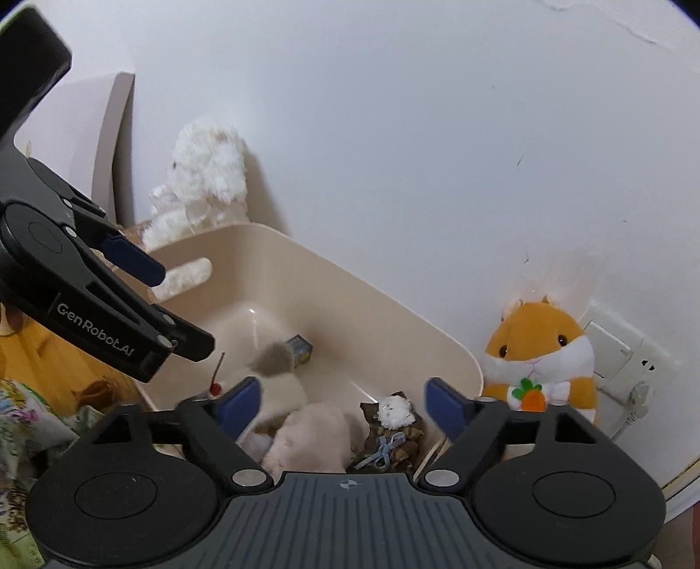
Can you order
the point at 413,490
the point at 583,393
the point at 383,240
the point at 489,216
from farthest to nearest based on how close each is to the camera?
the point at 383,240 → the point at 489,216 → the point at 583,393 → the point at 413,490

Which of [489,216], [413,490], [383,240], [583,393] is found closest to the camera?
[413,490]

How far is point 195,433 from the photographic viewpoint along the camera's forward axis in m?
0.070

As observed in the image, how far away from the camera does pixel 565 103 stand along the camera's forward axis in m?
0.194

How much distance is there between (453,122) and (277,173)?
0.216m

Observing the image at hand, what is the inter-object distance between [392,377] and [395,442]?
8.4 cm

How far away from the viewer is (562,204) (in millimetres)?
240

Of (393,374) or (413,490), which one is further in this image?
(393,374)

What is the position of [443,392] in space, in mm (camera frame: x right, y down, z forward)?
(36, 31, 115)

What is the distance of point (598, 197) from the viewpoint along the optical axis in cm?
21.8

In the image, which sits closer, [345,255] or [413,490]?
[413,490]

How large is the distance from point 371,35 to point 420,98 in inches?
3.39

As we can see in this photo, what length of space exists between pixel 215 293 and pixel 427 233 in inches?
9.39

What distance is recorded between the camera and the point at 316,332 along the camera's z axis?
0.343 m

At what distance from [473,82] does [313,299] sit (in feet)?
0.865

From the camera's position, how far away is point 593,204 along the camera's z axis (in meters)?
0.224

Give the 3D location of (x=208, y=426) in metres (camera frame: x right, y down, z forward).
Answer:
(-0.035, 0.030, 0.075)

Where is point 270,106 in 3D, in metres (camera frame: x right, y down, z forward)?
(-0.089, -0.238, 0.328)

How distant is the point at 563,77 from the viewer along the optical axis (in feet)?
0.597

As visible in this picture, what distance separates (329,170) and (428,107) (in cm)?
13.0

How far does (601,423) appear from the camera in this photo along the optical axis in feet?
0.990

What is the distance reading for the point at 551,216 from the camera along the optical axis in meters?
0.251

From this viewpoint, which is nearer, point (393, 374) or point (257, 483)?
point (257, 483)
